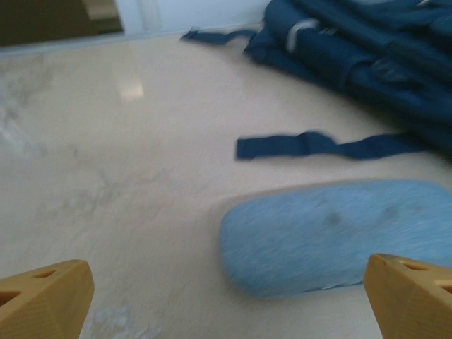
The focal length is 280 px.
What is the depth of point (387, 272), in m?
0.08
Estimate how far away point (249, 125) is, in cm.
26.6
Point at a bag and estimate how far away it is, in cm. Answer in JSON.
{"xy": [367, 56], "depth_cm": 24.4}
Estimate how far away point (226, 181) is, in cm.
22.6
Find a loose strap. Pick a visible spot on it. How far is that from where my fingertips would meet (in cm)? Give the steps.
Where the fingertips would meet: pixel (225, 268), depth ~ 9.4 cm
Loose strap: pixel (318, 146), depth ~ 23.0 cm
Forward = object depth - fingertip depth = 23.0 - 9.4 = 13.6 cm
Right of the fingertips ~ 7.9 cm
Down from the fingertips ~ -5.2 cm
Straight-line distance = sqrt(forward**2 + right**2 + down**2) = sqrt(13.6**2 + 7.9**2 + (-5.2)**2) = 16.6 cm
